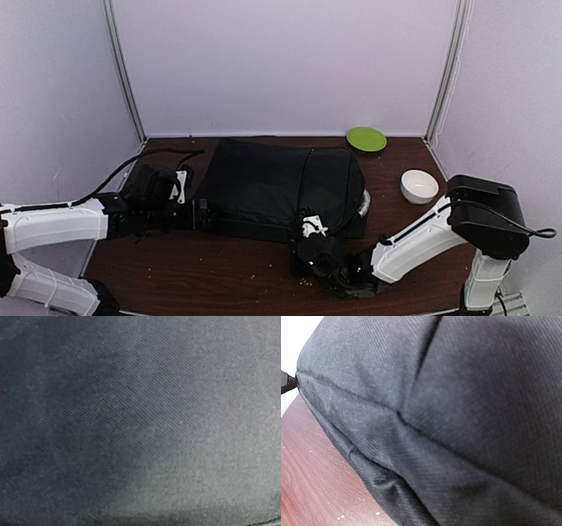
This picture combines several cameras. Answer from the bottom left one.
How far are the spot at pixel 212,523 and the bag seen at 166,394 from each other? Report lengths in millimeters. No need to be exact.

About 52 mm.

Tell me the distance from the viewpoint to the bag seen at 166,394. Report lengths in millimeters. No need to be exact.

About 88 mm.

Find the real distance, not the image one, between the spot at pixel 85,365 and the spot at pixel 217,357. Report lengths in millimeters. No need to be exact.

It's about 46 mm.

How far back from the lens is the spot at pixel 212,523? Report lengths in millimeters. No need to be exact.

Somewhere near 98 mm.

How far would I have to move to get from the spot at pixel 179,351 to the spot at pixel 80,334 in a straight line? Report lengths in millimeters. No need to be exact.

It's about 33 mm.

